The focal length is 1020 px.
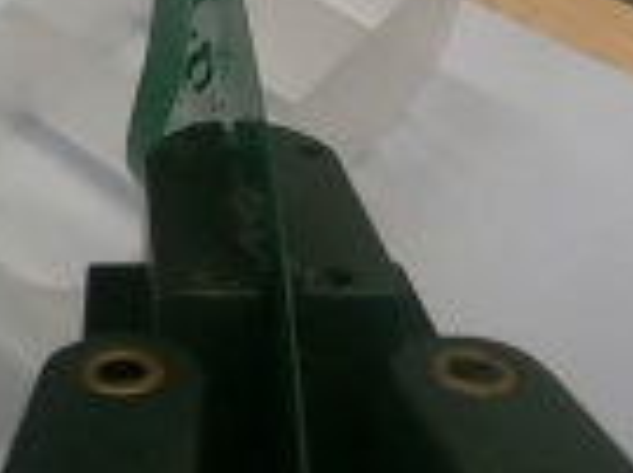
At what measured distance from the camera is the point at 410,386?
73 mm

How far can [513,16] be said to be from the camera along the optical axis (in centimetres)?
50.0

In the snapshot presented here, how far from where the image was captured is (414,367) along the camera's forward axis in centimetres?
7.5

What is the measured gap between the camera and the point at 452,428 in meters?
0.07

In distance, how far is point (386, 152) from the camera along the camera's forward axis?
0.43 meters

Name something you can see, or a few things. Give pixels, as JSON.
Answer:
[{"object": "clear plastic container", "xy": [49, 170]}]

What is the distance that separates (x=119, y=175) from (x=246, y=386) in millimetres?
338

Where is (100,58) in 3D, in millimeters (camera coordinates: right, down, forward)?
(-80, -66, 370)

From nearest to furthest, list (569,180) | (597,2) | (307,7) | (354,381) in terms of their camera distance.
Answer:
(354,381) < (307,7) < (569,180) < (597,2)

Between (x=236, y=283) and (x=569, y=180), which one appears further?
(x=569, y=180)

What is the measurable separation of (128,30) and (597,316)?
0.23 m

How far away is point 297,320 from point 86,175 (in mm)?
344

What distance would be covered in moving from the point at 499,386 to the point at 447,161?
359mm

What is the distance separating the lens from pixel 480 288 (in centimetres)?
39.8

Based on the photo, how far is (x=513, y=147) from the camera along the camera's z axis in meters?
0.44

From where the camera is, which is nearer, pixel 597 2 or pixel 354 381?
pixel 354 381

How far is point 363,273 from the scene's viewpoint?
8.5 cm

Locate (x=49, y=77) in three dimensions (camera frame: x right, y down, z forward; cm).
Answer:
(-10.7, -6.4, 39.8)
